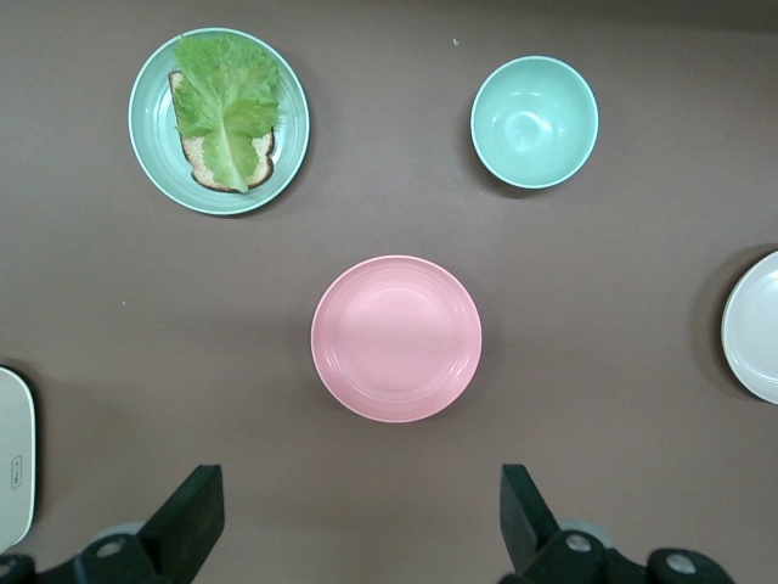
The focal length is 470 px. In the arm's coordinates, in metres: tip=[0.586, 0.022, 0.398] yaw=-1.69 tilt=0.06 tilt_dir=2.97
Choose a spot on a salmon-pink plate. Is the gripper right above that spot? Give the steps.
Salmon-pink plate: at (398, 340)
Going straight down, the gripper lands at: (385, 300)
Gap right in the image ≈ 0.014 m
Gap up in the image ≈ -0.049 m
Image right, in the arm's axes = (cos(yaw), sin(yaw)) = (cos(-1.69), sin(-1.69)) = (-0.119, -0.993)
Image up, in the arm's axes = (-sin(yaw), cos(yaw)) = (0.993, -0.119)
Move = gap right · image right + gap up · image up = 0.014 · (-0.119, -0.993) + (-0.049) · (0.993, -0.119) = (-0.050, -0.008) m
New position = tip + move = (0.586, 0.022) + (-0.050, -0.008) = (0.536, 0.014) m
Length of the move = √((-0.050)² + (-0.008)²) = 0.051 m
Lined up (within 0.02 m)? 0.051 ≥ 0.02, so no
